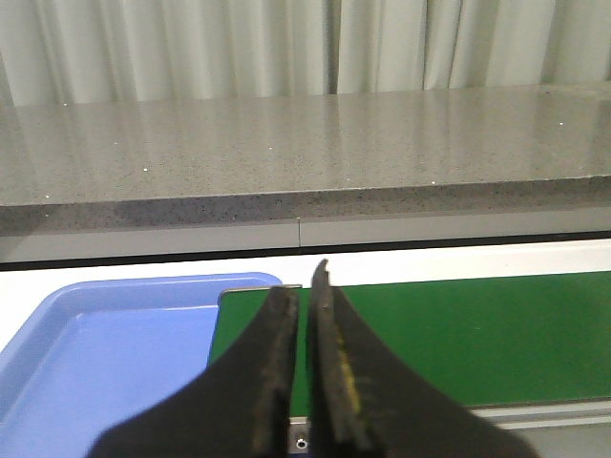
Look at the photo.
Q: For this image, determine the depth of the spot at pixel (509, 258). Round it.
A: 24 inches
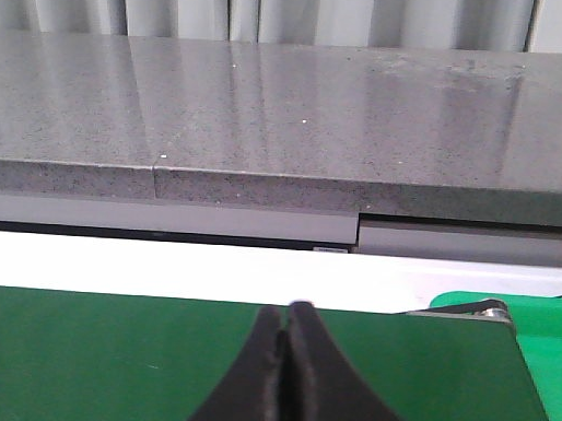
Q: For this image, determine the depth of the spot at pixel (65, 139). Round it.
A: 24 inches
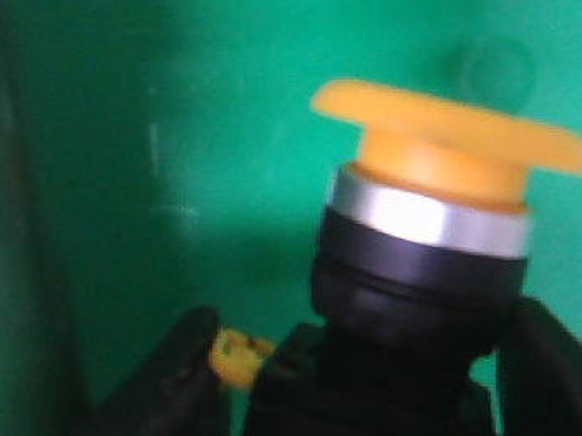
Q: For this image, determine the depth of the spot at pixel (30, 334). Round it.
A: 4 inches
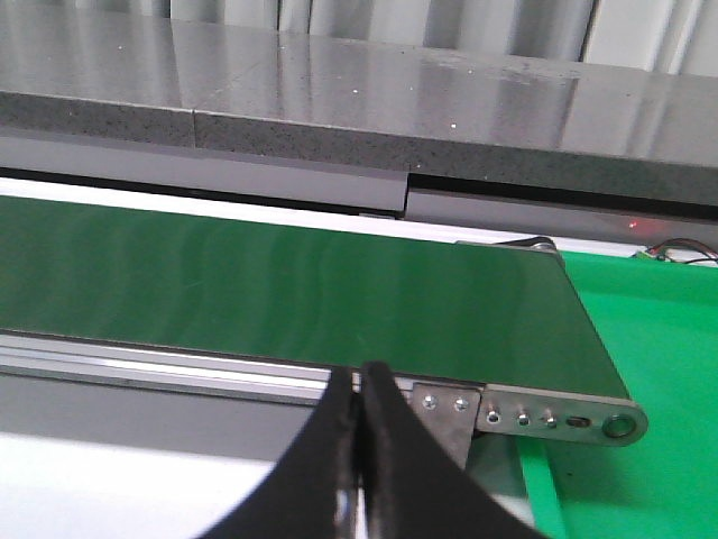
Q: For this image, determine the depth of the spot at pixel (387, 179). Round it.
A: 23 inches
